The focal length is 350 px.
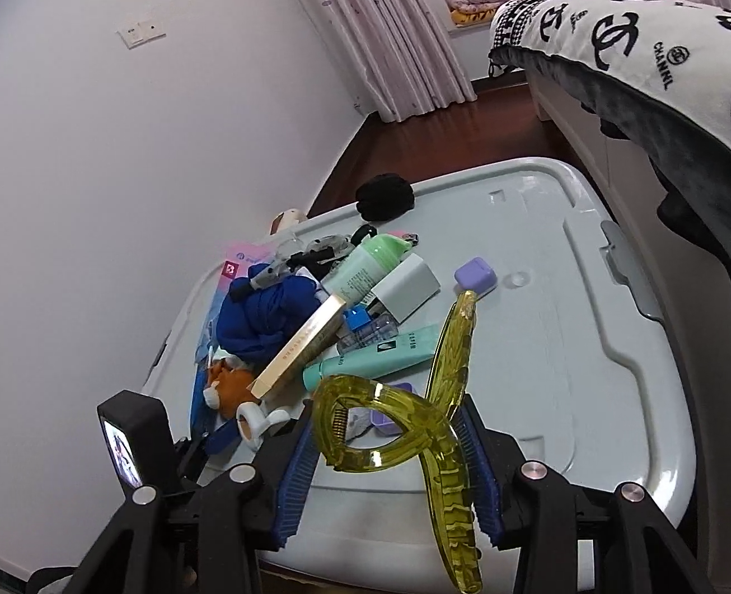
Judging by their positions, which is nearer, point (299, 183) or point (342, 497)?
point (342, 497)

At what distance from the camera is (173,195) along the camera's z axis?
2.506 ft

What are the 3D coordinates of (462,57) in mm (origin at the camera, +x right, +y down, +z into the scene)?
(537, -1431, 1612)

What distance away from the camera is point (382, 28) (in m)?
1.461

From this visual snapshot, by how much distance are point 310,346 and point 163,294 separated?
2.000 feet

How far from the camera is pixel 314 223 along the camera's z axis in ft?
1.708

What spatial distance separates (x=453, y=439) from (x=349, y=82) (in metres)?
2.197

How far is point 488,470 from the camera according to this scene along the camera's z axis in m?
0.072

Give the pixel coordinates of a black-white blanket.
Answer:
(693, 75)

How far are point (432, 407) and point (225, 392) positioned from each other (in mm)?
272

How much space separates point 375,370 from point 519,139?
4.474 feet

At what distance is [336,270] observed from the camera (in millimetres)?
339

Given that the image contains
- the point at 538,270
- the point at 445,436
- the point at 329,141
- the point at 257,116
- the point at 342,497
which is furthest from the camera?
the point at 329,141

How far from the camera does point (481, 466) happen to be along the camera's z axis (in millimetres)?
75

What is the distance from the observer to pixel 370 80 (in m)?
1.750

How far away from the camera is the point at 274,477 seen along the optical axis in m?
0.074

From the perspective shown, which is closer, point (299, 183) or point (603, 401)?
point (603, 401)

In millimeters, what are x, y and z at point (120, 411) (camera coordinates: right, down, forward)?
(-147, 64, 157)
